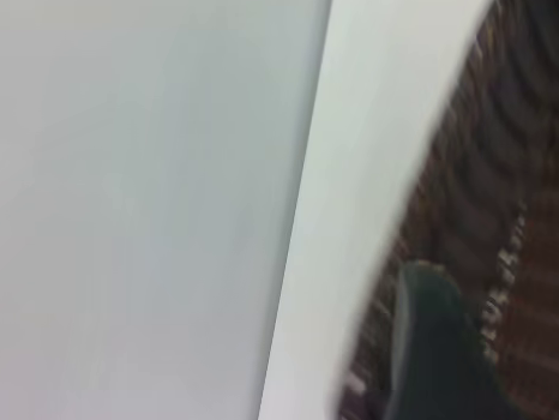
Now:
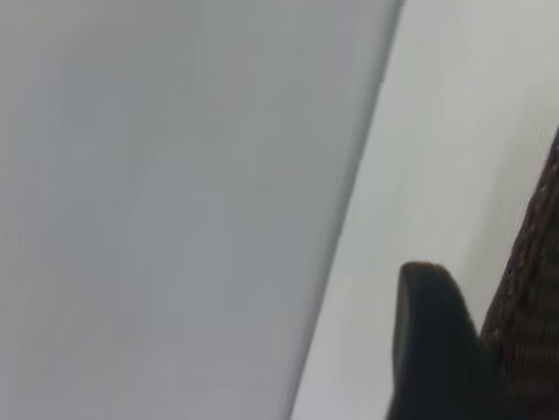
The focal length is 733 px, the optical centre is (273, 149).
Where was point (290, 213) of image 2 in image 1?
[234, 217]
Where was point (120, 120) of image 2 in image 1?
[20, 136]
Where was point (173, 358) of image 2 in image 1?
[115, 396]
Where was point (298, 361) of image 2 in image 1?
[257, 376]
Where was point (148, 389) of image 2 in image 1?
out of view
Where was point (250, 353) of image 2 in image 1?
[203, 376]
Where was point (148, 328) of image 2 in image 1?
[81, 368]
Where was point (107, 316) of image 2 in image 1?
[30, 362]
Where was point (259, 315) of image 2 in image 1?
[210, 333]
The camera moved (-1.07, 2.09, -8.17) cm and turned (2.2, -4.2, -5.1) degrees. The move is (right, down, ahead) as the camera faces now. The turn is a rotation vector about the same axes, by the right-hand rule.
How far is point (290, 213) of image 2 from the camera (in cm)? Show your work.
Match in image 1: (234, 217)
Lens distortion: small
With the camera's turn undone = (234, 217) rotated by (-2.2, 4.2, 5.1) degrees = (280, 244)
Shift in y = 244 - 213 = 31 px
Pixels from centre = 244 - 149 = 95 px
Depth = (focal length × move down - pixels from centre × move ahead) / shift = (733 × 2.09 - 95 × (-8.17)) / 31 = (1531.97 - (-776.15)) / 31 = 2308.12 / 31 = 74.5 cm
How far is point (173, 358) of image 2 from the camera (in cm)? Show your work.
Match in image 1: (115, 396)
Lens distortion: small
With the camera's turn undone = (115, 396) rotated by (-2.2, 4.2, 5.1) degrees = (146, 411)
Shift in y = 411 - 358 = 53 px
Pixels from centre = 411 - 149 = 262 px
Depth = (focal length × move down - pixels from centre × move ahead) / shift = (733 × 2.09 - 262 × (-8.17)) / 53 = (1531.97 - (-2140.54)) / 53 = 3672.51 / 53 = 69.3 cm
